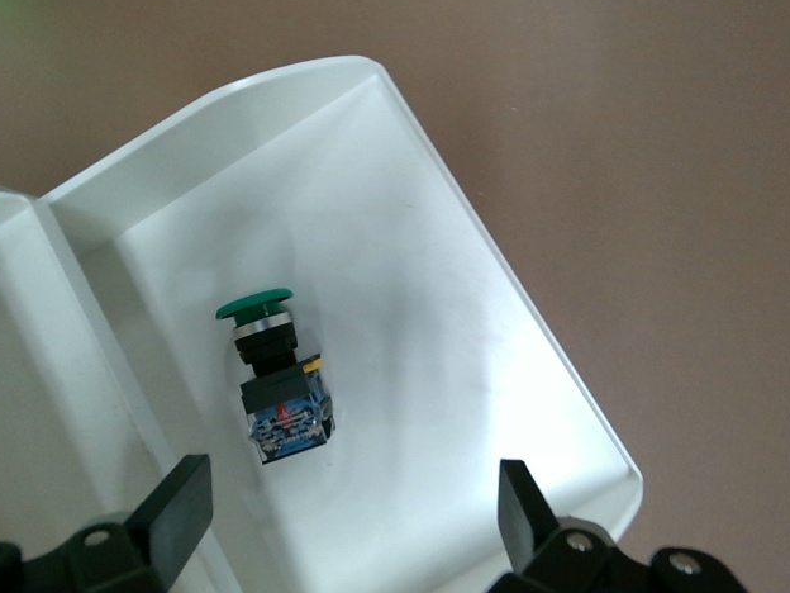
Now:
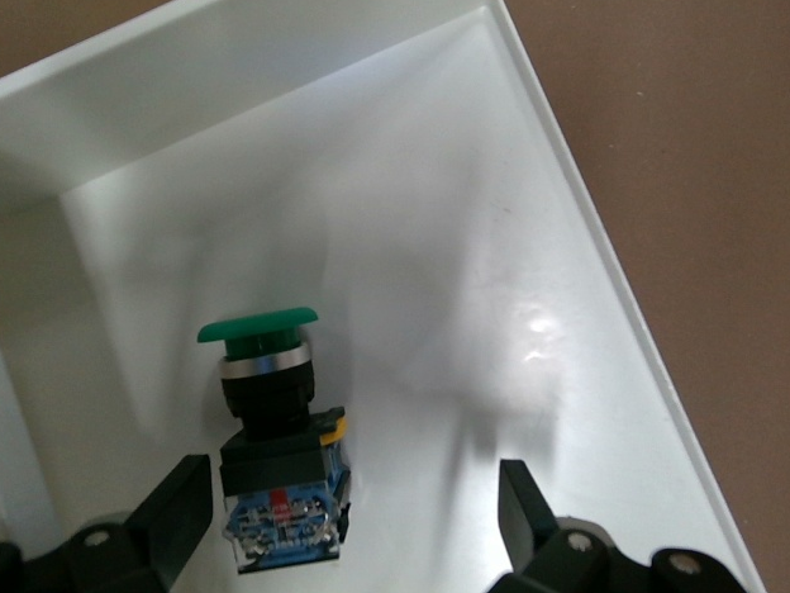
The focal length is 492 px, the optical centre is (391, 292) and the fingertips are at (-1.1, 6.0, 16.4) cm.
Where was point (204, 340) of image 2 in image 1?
[220, 317]
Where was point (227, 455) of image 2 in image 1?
[244, 388]
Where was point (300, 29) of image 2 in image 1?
[255, 113]
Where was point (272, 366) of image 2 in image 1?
[266, 326]
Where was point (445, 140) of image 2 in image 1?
[362, 166]
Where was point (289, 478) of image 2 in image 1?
[286, 396]
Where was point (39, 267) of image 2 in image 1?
[106, 289]
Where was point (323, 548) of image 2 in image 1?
[315, 439]
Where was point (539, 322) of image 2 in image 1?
[442, 277]
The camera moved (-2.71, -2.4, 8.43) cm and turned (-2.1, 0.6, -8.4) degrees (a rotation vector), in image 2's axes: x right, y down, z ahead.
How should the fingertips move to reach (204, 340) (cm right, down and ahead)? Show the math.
Same point in image 1: (220, 317)
Lens distortion: small
With the camera's turn undone = (220, 317) rotated by (2.1, -0.6, 8.4) degrees = (214, 273)
Shift in y = 273 - 340 = -67 px
Pixels from centre = 273 - 292 = -19 px
Depth = (focal length × move down - pixels from centre × move ahead) / shift = (492 × (-2.4) - (-19) × 8.43) / (-67) = (-1180.8 - (-160.17)) / (-67) = -1020.63 / (-67) = 15.2 cm
Right of the camera = (x - centre x) × depth / focal length = (204 - 391) × 15.2 / 492 = -5.8 cm
Down from the camera = (y - centre y) × depth / focal length = (340 - 292) × 15.2 / 492 = 1.5 cm
Offset = (right, down, depth) - fingertips = (-5.8, 1.5, 15.2) - (-1.1, 6.0, 16.4) = (-4.7, -4.5, -1.2) cm
Between the fingers? no
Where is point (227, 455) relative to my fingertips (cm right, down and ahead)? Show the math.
Same point in image 1: (244, 388)
Lens distortion: small
With the camera's turn undone = (244, 388) rotated by (2.1, -0.6, 8.4) degrees = (228, 347)
Shift in y = 347 - 455 = -108 px
Pixels from centre = 347 - 292 = 55 px
Depth = (focal length × move down - pixels from centre × move ahead) / shift = (492 × (-2.4) - 55 × 8.43) / (-108) = (-1180.8 - 463.65) / (-108) = -1644.45 / (-108) = 15.2 cm
Right of the camera = (x - centre x) × depth / focal length = (227 - 391) × 15.2 / 492 = -5.1 cm
Down from the camera = (y - centre y) × depth / focal length = (455 - 292) × 15.2 / 492 = 5.0 cm
Offset = (right, down, depth) - fingertips = (-5.1, 5.0, 15.2) - (-1.1, 6.0, 16.4) = (-4.0, -1.0, -1.2) cm
Between the fingers? maybe
